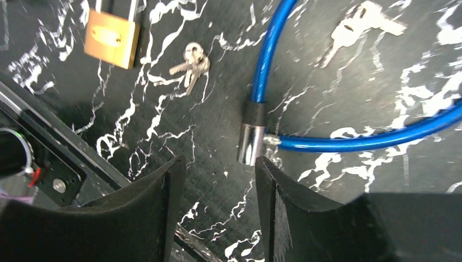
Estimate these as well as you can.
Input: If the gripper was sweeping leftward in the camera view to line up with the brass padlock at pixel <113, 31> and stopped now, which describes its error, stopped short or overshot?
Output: stopped short
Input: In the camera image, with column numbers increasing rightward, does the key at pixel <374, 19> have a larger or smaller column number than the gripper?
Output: larger
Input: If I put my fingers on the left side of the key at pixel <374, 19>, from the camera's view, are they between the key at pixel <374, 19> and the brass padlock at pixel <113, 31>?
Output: yes
